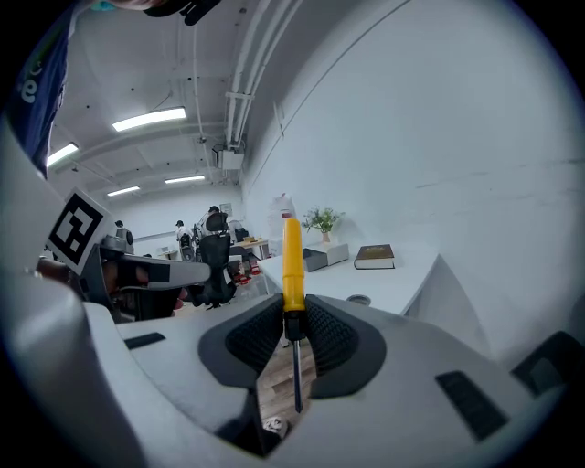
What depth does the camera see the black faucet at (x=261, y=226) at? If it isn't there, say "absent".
absent
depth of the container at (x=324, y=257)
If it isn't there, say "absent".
0.67 meters
